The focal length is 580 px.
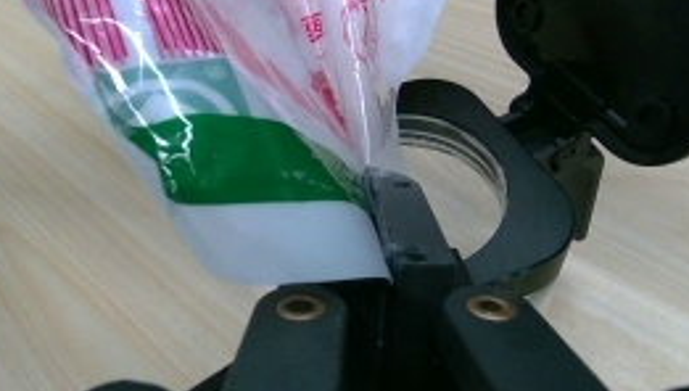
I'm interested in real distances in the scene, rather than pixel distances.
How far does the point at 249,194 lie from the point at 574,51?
4.17 inches

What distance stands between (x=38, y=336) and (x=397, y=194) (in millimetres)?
192

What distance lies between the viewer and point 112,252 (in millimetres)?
253

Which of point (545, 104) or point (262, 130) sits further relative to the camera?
point (545, 104)

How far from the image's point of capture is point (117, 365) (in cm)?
21.7

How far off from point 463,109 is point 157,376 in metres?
0.147

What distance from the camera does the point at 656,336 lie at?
0.674 ft

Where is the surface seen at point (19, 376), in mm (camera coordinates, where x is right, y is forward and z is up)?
(-127, 219, -71)

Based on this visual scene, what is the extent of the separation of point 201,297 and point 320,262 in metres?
0.163

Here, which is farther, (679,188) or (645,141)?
(679,188)

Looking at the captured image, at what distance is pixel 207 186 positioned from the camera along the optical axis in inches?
3.31

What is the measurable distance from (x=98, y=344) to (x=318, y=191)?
0.576ft

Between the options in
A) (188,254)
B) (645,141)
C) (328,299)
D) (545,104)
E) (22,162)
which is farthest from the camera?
(22,162)

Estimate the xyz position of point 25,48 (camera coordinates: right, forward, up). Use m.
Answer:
(-0.215, 0.369, 0.099)

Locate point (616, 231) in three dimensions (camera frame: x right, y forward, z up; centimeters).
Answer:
(10.7, 23.4, -1.4)

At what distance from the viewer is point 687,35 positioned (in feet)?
0.397

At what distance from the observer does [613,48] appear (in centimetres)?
13.9

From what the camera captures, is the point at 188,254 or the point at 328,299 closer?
the point at 328,299

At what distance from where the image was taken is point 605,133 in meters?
0.145

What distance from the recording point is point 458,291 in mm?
79

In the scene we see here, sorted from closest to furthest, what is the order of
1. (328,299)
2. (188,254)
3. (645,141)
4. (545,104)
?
(328,299) < (645,141) < (545,104) < (188,254)

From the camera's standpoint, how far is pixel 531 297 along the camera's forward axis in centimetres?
14.9

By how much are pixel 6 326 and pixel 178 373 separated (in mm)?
83
